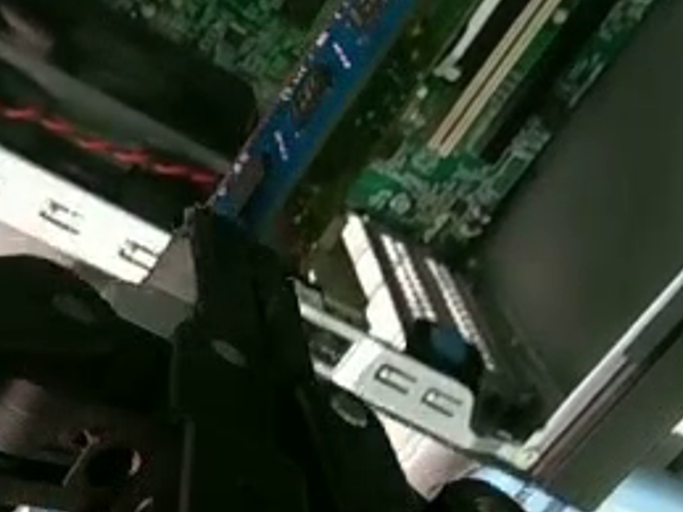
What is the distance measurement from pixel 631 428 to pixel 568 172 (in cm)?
12.8

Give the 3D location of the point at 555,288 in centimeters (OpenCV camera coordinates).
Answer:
(6.9, 1.2, 36.3)

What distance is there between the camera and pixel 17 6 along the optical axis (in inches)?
11.65

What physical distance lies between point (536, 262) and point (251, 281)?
25.1 centimetres

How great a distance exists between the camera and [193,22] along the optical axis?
391 millimetres

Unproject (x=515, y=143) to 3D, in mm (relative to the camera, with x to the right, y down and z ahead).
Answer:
(65, -42, 428)

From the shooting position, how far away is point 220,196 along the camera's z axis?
0.570 feet

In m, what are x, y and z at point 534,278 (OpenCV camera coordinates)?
(0.066, 0.009, 0.384)

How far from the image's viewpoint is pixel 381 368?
28.0cm

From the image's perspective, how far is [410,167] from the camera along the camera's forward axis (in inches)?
16.77

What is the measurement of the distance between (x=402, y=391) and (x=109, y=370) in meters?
0.18

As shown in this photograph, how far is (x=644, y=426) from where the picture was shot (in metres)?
0.30

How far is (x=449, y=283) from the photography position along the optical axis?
0.41 meters

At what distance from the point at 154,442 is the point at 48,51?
199mm

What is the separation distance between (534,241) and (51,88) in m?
0.21

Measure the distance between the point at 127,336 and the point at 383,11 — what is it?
0.279ft

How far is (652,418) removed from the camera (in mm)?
299

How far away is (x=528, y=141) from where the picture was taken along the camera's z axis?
0.43 metres
